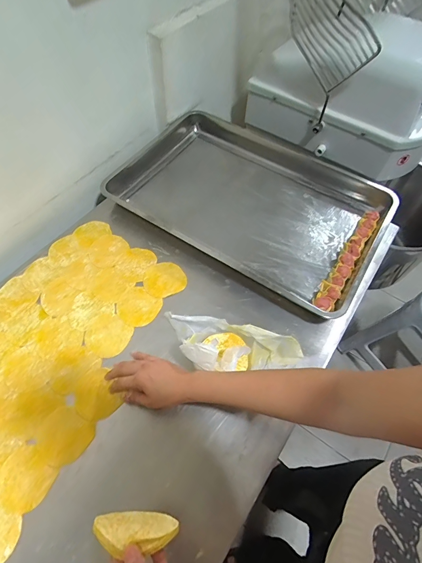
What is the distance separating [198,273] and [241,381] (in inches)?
11.36

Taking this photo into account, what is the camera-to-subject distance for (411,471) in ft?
0.71

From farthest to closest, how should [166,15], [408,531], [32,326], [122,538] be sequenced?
1. [166,15]
2. [32,326]
3. [122,538]
4. [408,531]

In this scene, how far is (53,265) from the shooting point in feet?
2.19

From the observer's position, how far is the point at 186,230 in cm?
71.6

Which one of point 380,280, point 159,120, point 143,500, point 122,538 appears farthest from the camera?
point 380,280

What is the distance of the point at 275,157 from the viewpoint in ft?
2.73

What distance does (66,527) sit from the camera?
17.70 inches

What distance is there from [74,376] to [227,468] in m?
0.29

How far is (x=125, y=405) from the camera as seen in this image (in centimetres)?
52.6

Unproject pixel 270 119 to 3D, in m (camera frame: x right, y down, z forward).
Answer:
(0.183, -0.498, 0.989)

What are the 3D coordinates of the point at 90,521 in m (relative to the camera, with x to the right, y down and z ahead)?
(-0.170, 0.339, 0.455)

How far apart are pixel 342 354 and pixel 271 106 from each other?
3.408 feet

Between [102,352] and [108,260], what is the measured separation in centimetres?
20.8

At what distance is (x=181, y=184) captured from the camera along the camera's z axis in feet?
2.82

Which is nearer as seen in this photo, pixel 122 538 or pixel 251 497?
pixel 122 538

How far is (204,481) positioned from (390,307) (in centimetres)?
138.8

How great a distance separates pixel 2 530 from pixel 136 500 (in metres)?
0.18

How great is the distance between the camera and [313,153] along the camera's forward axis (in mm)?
946

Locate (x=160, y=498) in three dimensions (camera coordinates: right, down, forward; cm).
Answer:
(-7.6, 32.9, 48.7)

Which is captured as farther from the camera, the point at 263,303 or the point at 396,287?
the point at 396,287

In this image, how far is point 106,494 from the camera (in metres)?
0.47
